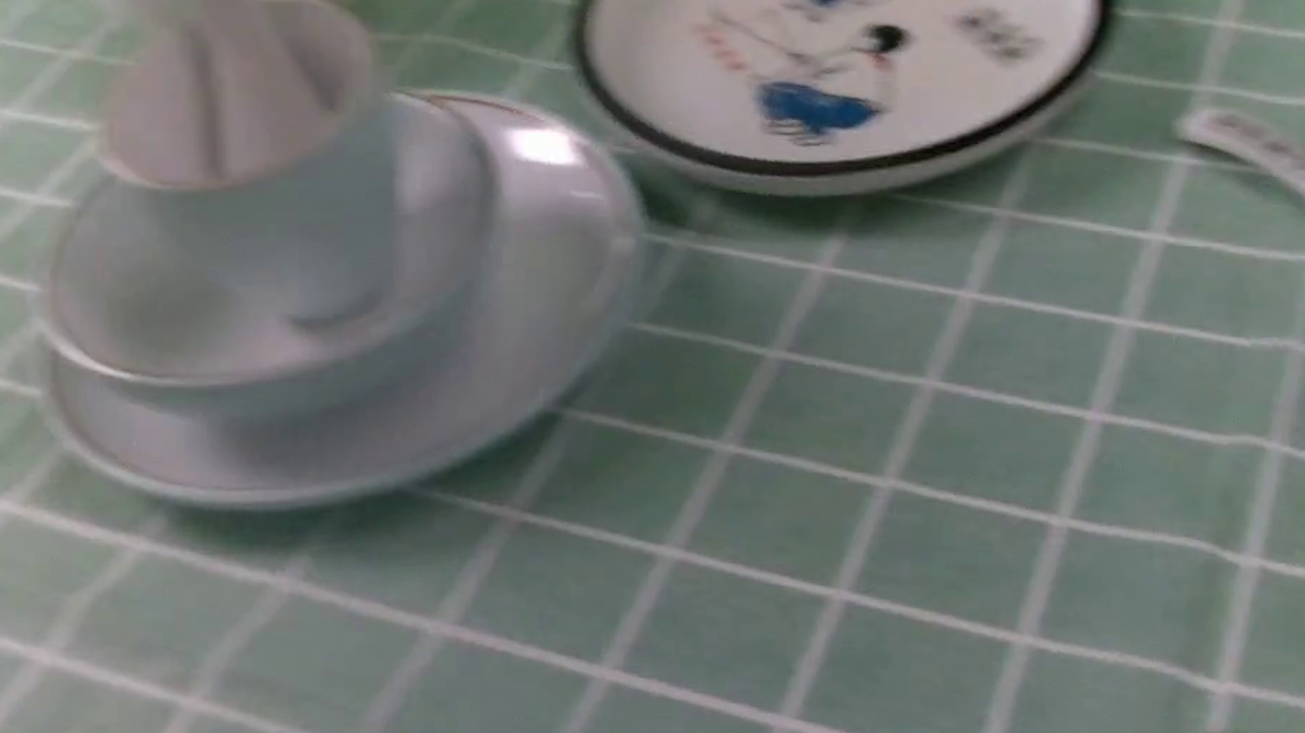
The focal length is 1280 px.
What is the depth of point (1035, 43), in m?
0.440
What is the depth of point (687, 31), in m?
0.475
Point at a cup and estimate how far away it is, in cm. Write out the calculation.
Position in the image: (282, 227)
Endpoints: (146, 203), (393, 129)
Size in pixels = √((393 − 146)² + (203 − 129)²) = 258 px
Physical size ≈ 6.5 cm
Distance from the camera = focal length × physical size ÷ size in pixels = 1280 × 6.5 ÷ 258 = 32.2 cm
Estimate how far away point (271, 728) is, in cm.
31.3
